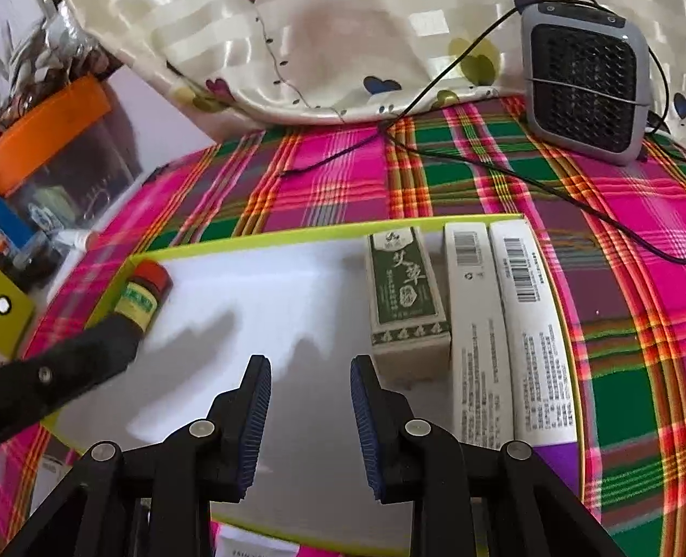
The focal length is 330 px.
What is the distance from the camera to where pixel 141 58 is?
0.291 metres

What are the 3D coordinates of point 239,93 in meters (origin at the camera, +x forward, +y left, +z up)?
(0.306, 0.107, 0.199)

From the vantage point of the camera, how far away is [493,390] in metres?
0.102

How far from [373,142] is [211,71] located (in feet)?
0.662

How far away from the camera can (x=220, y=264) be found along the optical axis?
216mm

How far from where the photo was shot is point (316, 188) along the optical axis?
280 mm

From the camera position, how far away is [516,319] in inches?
4.55

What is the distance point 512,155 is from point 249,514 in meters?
0.312

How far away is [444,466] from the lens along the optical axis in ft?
0.213

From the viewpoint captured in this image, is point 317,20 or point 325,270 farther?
point 317,20

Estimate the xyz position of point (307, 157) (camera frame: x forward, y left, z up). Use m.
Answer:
(0.331, 0.036, 0.127)

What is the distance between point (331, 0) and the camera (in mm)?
236

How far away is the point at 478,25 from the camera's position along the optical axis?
0.277m

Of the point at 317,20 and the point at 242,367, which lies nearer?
the point at 242,367

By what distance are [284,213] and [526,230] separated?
185mm

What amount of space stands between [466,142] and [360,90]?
0.152m

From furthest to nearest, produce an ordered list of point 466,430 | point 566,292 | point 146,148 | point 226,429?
point 146,148, point 566,292, point 466,430, point 226,429

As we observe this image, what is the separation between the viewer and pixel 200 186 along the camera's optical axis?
0.366 meters

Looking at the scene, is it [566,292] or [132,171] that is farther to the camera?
[132,171]

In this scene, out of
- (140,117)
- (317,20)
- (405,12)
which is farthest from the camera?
(140,117)

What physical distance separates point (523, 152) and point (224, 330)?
280 mm

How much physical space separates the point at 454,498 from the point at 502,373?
0.061 meters

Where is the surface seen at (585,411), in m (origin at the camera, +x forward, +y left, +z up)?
(0.112, -0.110, -0.058)
